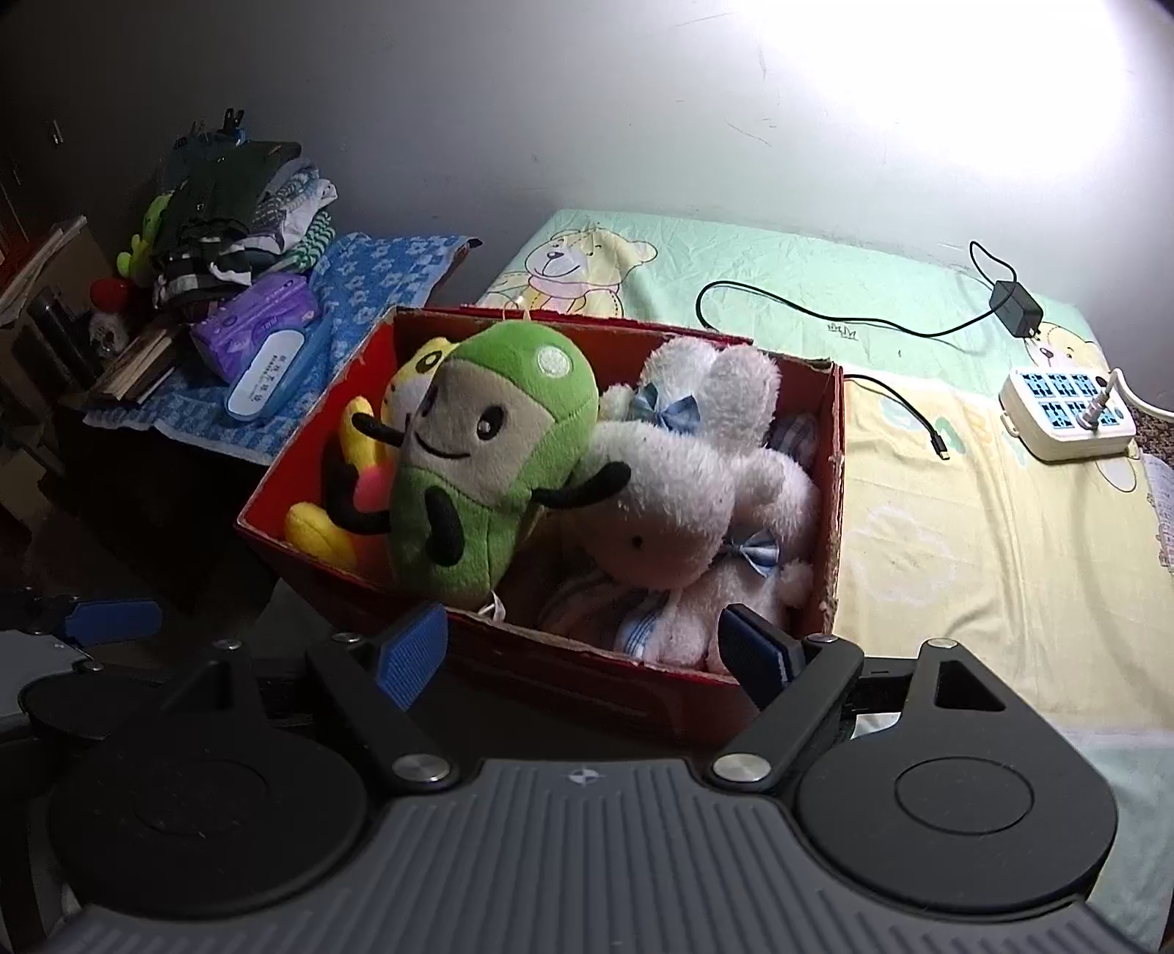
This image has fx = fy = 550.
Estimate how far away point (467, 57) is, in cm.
56.2
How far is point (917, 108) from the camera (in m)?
0.44
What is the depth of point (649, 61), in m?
0.52
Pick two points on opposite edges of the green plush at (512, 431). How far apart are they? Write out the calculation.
Physical size ≈ 11.3 cm
Edges: (388, 535), (590, 367)
Apparent size = √((590 − 388)² + (535 − 367)²) = 263 px
